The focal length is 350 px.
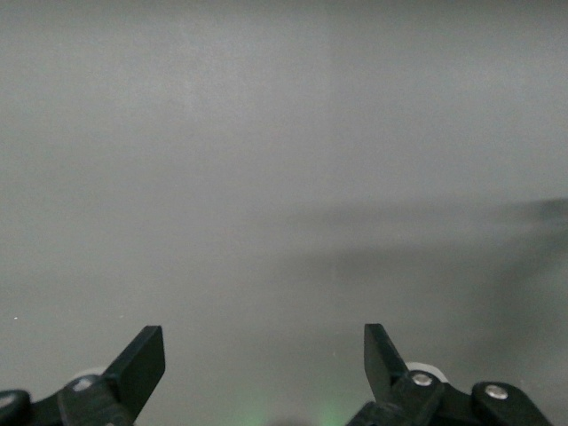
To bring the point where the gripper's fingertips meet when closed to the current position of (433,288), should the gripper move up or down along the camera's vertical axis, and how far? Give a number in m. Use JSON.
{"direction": "down", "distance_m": 0.063}

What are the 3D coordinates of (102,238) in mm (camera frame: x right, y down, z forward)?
(-307, 36, 570)

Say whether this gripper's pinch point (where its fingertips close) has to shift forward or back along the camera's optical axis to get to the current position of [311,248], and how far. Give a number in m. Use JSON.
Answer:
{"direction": "forward", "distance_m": 0.410}

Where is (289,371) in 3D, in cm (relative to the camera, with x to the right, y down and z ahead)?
(0.6, 28.5, 63.3)

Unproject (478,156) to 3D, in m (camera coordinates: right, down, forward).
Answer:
(0.303, -0.095, 0.538)

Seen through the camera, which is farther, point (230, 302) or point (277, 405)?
point (277, 405)

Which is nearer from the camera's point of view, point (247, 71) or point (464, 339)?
point (247, 71)

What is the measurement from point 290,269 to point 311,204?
0.383 ft

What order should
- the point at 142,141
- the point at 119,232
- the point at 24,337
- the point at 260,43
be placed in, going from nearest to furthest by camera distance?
1. the point at 260,43
2. the point at 142,141
3. the point at 119,232
4. the point at 24,337

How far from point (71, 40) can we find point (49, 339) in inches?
19.94

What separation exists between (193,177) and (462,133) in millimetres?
426

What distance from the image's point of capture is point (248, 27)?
0.494 meters

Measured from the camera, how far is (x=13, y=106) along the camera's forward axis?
0.518m

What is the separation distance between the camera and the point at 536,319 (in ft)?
1.995

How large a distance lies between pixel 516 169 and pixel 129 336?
2.346 feet

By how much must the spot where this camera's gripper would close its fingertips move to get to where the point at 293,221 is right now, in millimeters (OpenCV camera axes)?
(21, -55, 399)

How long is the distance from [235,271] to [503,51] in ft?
1.750

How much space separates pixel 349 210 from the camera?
559mm

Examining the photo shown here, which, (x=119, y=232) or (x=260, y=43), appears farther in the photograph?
(x=119, y=232)

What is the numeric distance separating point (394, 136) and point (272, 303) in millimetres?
342

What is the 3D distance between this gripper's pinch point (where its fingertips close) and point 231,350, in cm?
49.9

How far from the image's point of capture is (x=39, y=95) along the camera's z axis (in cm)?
51.5

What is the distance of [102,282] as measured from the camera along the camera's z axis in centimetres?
58.9

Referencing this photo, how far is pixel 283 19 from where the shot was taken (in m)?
0.491

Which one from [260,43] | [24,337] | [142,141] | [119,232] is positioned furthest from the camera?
[24,337]

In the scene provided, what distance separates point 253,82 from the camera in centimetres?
51.2

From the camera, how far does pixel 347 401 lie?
2.130 feet
